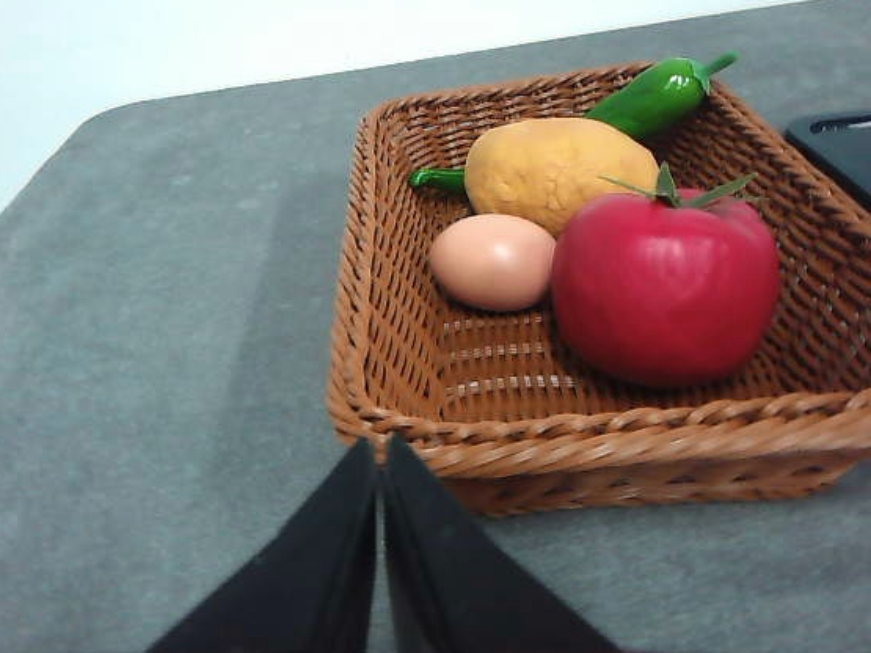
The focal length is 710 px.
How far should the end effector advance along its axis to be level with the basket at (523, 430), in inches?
2.5 in forward.
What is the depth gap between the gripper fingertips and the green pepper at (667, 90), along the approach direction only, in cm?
Estimated 27.2 cm.
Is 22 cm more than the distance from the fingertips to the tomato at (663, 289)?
yep
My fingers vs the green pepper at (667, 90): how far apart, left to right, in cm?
About 14.5 cm right.
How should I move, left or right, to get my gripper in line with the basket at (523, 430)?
Pretty sure it's right.
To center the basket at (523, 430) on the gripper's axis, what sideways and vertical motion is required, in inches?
The gripper should go 1.5 in right and 1.4 in down.
